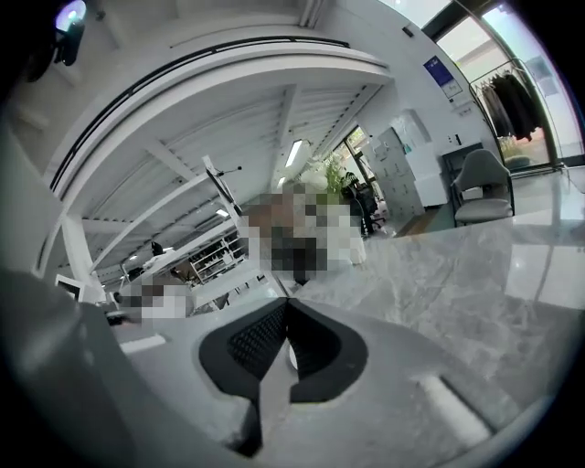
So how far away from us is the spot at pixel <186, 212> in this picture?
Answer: 4.6 feet
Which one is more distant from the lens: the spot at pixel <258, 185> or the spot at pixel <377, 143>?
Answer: The spot at pixel <258, 185>
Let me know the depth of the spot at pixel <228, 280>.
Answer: 3.7 feet
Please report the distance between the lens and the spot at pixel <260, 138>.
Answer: 8.0 feet
